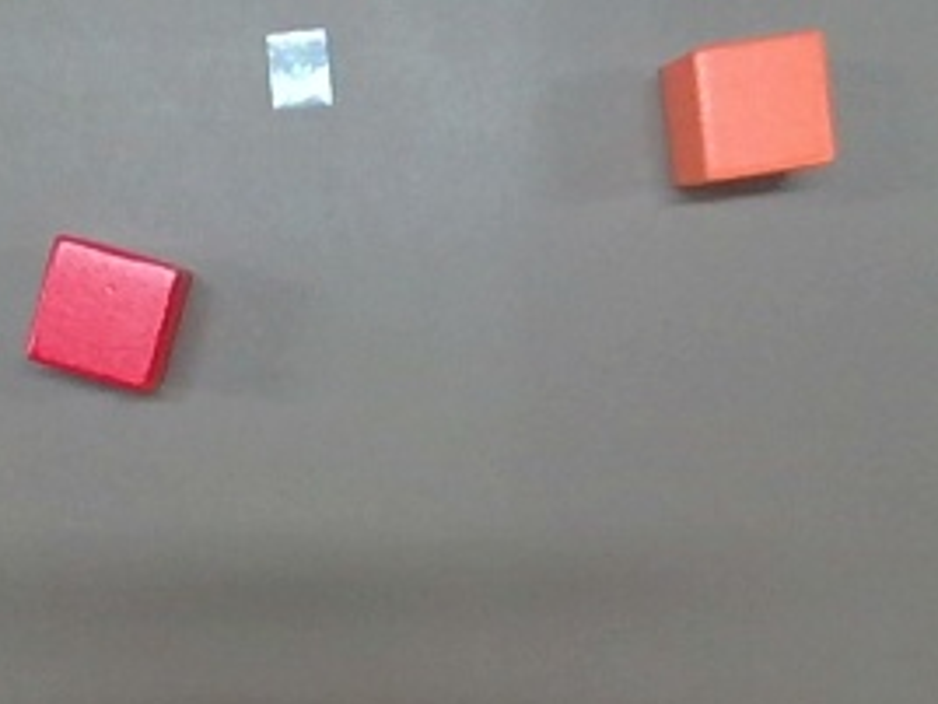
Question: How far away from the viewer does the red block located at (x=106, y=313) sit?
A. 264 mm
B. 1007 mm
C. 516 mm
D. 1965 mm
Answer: C.

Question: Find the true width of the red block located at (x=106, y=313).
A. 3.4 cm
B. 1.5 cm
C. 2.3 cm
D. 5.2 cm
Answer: D.

